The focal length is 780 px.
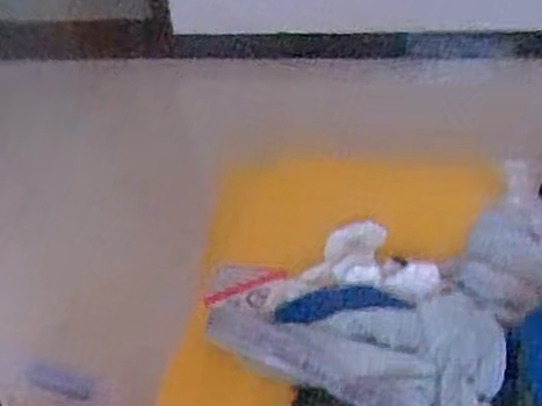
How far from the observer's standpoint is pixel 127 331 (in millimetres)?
1391

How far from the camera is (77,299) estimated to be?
140.7 centimetres

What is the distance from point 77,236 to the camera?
142.1 centimetres

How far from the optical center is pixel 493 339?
725 mm

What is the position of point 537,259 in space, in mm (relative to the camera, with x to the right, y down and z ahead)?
(302, 64, 904)

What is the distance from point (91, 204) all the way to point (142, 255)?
0.135 metres

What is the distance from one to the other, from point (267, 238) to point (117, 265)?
0.280 meters

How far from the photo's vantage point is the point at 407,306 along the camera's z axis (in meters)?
0.781

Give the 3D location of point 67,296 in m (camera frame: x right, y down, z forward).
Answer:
(-0.371, 0.171, 1.410)

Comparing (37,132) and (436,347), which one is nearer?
(436,347)

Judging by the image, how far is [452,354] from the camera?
0.731 meters

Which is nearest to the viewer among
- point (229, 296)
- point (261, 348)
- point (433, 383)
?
point (433, 383)

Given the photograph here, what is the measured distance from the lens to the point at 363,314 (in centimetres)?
77.7

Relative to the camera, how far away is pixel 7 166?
1415 mm

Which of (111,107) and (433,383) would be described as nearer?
(433,383)

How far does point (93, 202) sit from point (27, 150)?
0.161 metres

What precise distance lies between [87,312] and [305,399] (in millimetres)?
738

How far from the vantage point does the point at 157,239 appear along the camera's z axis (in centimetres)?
139.5

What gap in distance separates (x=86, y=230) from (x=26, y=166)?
0.165m

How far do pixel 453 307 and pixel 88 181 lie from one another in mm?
843

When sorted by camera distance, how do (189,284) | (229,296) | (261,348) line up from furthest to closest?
(189,284) > (229,296) > (261,348)

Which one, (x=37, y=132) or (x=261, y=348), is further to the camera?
(x=37, y=132)

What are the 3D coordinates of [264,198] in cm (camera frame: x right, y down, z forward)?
(-1.3, -0.7, 134.4)
